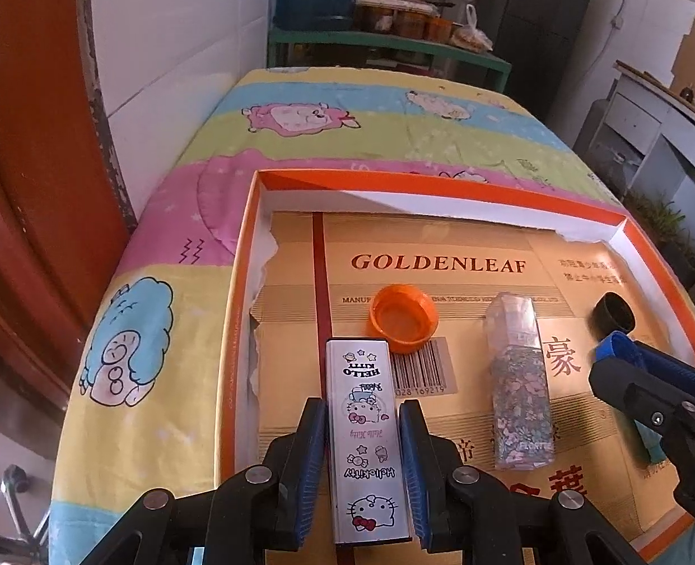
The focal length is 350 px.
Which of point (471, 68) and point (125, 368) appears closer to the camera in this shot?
point (125, 368)

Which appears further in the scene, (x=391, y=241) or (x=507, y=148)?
(x=507, y=148)

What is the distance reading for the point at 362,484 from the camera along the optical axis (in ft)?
0.323

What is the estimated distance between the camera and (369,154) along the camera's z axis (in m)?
0.284

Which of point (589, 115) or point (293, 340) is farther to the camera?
point (589, 115)

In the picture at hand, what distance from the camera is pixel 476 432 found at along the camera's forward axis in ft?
0.418

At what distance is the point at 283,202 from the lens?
0.204 m

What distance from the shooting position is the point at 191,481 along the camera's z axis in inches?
4.20

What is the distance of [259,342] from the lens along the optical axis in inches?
5.78

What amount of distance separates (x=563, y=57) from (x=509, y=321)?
8.109 ft

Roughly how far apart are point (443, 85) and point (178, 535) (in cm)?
65.0

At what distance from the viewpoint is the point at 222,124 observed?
32.1 cm

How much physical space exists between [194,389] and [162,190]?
0.174 meters

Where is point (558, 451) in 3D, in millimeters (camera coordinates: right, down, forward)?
(97, 76, 123)

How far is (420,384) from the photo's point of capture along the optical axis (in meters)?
0.140

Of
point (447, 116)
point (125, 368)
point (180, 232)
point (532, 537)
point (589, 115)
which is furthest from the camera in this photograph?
point (589, 115)

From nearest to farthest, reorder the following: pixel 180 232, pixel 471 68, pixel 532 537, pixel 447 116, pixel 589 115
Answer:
pixel 532 537
pixel 180 232
pixel 447 116
pixel 589 115
pixel 471 68

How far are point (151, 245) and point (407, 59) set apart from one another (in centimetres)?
193.9

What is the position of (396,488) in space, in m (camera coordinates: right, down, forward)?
(0.016, 0.067, 0.098)

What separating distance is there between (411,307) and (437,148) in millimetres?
219

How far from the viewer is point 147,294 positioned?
0.537 feet

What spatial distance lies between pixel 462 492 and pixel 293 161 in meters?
0.258

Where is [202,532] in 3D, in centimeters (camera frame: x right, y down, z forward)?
(-3.5, 5.7, 6.0)
